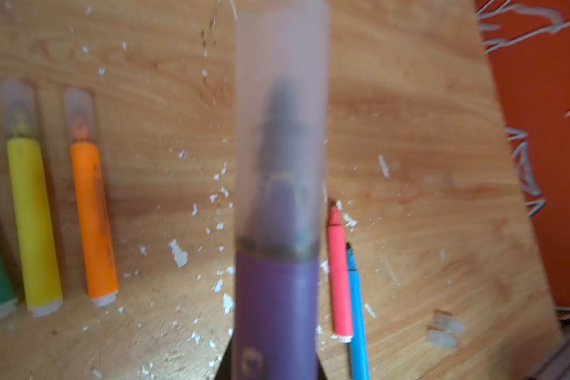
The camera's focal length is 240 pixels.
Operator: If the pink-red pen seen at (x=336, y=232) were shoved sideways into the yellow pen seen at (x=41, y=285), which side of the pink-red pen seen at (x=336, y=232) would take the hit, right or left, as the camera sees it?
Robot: left
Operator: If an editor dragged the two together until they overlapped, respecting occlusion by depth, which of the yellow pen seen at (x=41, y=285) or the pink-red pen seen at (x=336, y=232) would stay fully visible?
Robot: the yellow pen
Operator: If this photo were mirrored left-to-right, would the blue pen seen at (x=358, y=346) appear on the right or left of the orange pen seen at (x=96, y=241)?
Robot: left
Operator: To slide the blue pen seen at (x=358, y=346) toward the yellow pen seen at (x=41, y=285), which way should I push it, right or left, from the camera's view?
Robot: left
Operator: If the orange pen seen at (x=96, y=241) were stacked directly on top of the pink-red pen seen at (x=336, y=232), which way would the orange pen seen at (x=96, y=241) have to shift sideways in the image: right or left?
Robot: right
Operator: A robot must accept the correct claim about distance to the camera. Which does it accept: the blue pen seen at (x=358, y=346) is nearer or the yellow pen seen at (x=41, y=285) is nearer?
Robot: the yellow pen is nearer
